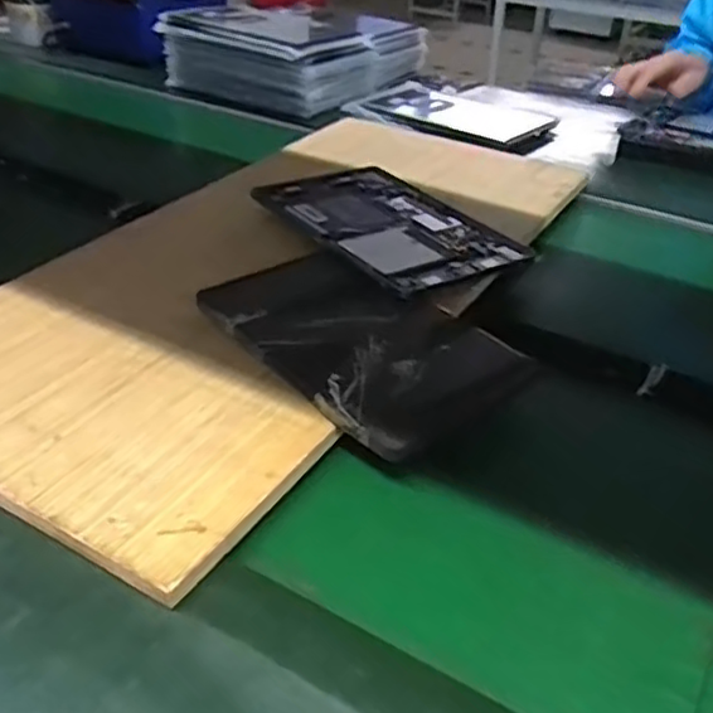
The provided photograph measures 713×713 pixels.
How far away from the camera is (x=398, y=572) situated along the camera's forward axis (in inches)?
17.52

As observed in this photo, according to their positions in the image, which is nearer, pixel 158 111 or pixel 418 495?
pixel 418 495

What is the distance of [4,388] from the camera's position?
0.559 meters

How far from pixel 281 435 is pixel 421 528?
0.112 m

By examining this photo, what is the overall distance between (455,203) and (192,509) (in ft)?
1.665

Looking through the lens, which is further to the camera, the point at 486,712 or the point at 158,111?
the point at 158,111

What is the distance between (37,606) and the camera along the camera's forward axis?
0.429 m

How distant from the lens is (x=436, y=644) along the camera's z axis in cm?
40.8

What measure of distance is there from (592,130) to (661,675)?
0.916 m

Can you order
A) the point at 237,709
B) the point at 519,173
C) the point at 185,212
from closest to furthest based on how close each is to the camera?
the point at 237,709, the point at 185,212, the point at 519,173

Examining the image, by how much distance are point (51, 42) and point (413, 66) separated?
2.140 feet

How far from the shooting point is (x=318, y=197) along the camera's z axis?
808 millimetres

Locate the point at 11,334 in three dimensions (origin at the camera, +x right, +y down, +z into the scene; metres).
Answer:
(-0.271, -0.017, 0.606)

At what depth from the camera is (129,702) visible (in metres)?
0.381

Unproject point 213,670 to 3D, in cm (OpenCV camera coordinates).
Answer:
(-7.4, 16.2, 39.3)

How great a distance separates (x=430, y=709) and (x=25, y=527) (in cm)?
26.5

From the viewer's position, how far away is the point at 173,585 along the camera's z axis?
0.414 metres

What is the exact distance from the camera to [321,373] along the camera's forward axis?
0.554m

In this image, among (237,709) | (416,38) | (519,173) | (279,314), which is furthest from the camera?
(416,38)

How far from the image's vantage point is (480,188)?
86.2 cm

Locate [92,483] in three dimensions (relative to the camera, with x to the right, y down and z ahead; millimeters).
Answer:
(-163, 78, 473)

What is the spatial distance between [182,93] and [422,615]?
1.033m

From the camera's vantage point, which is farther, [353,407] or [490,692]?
[353,407]
